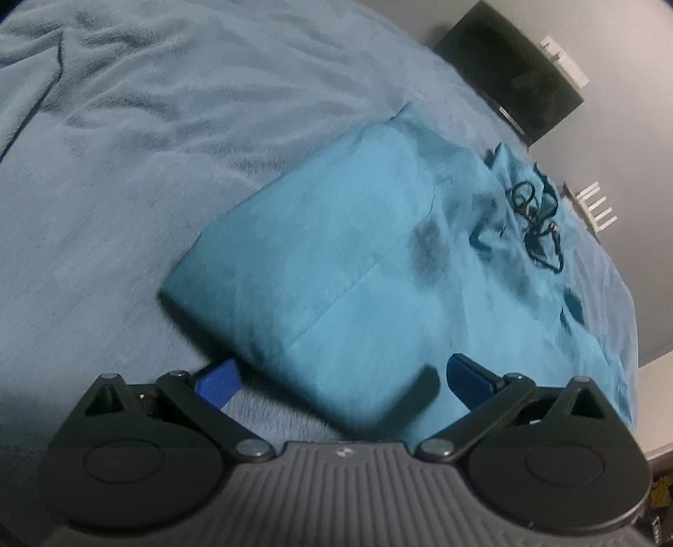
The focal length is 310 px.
The depth at the point at (499, 132) is 676 mm.
From the point at (443, 304) to the point at (499, 132) it is 718 mm.
Checking the point at (103, 187) against the point at (372, 474), the farther from the camera turns out to be the point at (103, 187).
The estimated depth of the point at (340, 88) from the camera is 310 mm.
